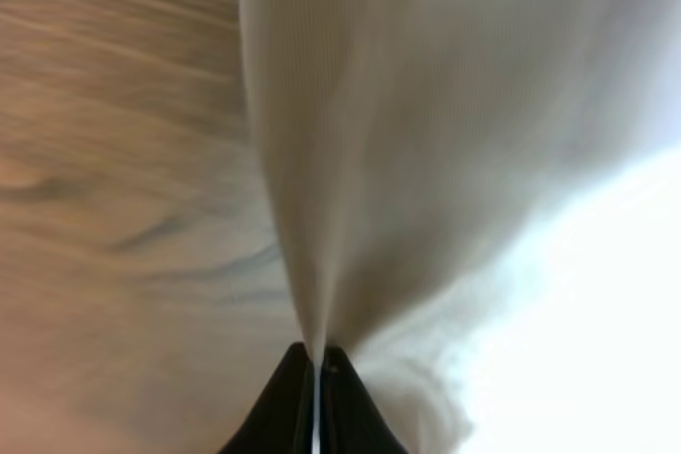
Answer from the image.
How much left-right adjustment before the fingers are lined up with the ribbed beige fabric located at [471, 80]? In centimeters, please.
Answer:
3.5 cm to the right.
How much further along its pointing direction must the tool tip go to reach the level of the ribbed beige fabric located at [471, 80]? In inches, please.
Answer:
1.3 in.
